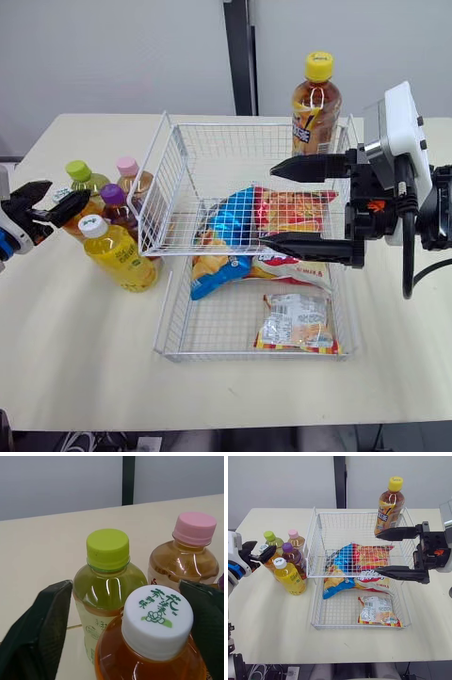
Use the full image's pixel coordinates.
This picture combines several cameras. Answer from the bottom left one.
* **the amber tea bottle located at (x=157, y=617) distance to camera (cm):** 7.0
* **which nearer the lime-capped green tea bottle located at (x=107, y=572) or the pink-capped bottle located at (x=189, y=550):** lime-capped green tea bottle
* **nearest pick (the surface at (x=199, y=560), the surface at (x=32, y=613)):** surface at (x=32, y=613)
* **the surface at (x=137, y=669) distance to camera (cm):** 7.8
